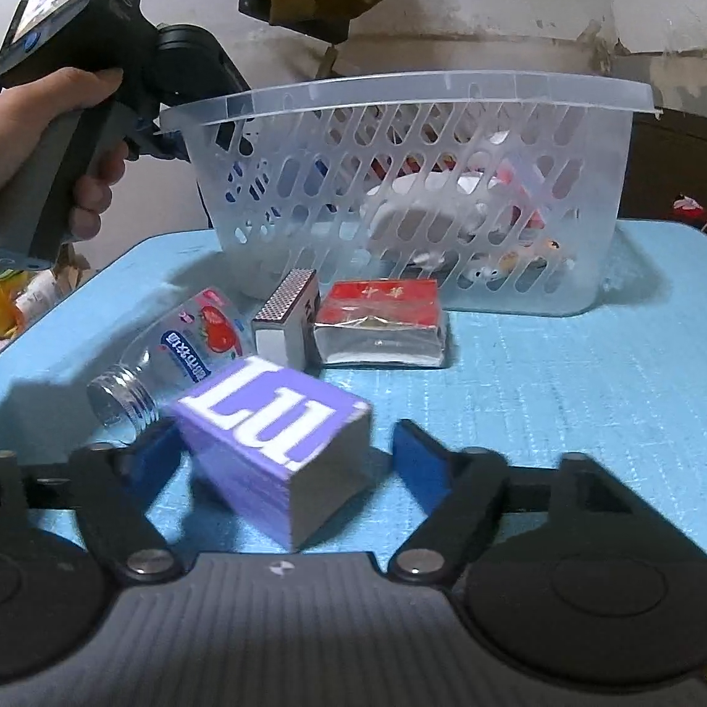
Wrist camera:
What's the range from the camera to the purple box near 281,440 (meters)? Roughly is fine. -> 0.11 m
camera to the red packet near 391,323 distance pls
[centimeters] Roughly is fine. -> 20 cm
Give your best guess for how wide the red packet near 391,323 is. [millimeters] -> 59 mm
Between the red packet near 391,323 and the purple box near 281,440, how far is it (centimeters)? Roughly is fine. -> 10 cm
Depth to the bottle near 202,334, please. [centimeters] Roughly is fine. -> 20 cm
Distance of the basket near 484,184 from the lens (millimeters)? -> 203 mm
